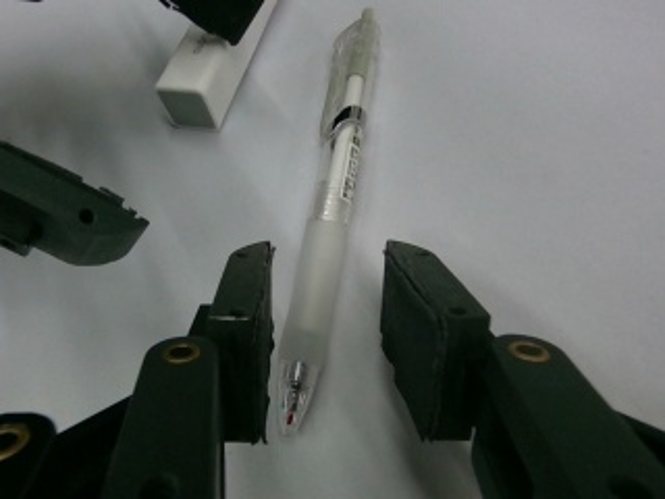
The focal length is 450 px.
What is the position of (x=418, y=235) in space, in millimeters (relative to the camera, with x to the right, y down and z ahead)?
(24, -4, 129)

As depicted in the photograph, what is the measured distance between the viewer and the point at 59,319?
128 mm

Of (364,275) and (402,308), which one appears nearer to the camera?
(402,308)

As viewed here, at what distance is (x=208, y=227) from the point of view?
5.45 inches

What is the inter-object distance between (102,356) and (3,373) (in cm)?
3.1

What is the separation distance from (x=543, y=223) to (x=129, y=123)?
0.146 metres

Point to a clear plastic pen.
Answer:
(339, 198)

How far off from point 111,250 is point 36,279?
6.9 centimetres

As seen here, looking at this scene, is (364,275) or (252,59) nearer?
(364,275)

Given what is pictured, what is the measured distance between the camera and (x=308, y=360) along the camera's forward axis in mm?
112

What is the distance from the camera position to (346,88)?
0.487 feet

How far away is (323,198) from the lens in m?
0.129

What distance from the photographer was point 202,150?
0.510 feet

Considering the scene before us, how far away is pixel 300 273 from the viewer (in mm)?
123

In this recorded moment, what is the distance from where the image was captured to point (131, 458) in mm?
47

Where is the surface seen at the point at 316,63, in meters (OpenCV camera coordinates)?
(-0.006, -0.070, 0.170)

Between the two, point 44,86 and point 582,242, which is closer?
point 582,242

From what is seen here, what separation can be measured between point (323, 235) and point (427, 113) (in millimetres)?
58
